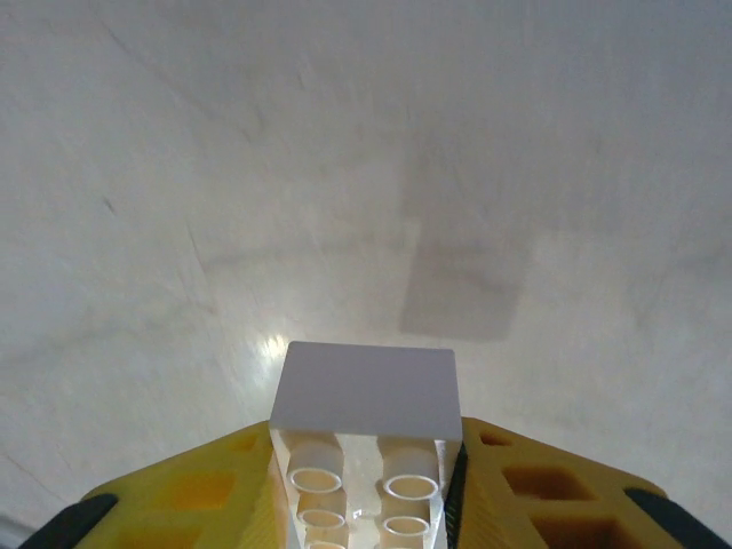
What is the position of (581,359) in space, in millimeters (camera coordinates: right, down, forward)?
(79, 30, 161)

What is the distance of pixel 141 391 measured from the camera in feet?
0.62

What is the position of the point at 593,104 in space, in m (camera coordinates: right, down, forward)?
(0.071, -0.053, 0.137)

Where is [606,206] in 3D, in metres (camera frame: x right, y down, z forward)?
(0.080, -0.023, 0.145)

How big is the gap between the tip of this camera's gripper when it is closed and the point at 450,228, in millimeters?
85

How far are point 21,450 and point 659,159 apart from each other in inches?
11.29

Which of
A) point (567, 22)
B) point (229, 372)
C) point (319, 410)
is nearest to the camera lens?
point (319, 410)

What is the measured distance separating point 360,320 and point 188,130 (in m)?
0.09

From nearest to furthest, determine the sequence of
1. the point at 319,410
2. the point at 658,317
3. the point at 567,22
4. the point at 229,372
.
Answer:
the point at 319,410 < the point at 567,22 < the point at 658,317 < the point at 229,372

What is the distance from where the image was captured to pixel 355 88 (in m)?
0.14

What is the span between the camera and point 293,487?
83 millimetres

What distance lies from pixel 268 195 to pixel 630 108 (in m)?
0.12

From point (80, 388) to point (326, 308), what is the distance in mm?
118

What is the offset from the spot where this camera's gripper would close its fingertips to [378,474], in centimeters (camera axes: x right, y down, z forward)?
(0.2, 0.1, -1.2)

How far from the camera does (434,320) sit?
0.16 metres

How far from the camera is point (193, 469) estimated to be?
70 millimetres

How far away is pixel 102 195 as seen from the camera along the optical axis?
0.17 metres

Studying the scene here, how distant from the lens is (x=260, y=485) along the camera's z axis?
0.07m

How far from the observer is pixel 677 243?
145 mm

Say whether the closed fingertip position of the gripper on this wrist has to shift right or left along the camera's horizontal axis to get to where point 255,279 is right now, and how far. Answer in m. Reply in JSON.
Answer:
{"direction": "left", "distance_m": 0.041}

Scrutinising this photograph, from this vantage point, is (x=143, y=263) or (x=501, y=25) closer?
(x=501, y=25)

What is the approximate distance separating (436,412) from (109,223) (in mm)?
149

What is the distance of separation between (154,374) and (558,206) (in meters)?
0.17

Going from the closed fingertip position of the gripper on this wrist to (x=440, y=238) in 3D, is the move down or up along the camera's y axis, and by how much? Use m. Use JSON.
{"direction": "up", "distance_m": 0.048}

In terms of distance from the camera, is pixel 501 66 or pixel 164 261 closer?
pixel 501 66

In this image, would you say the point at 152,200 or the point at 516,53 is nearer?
the point at 516,53

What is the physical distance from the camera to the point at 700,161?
13.8 centimetres
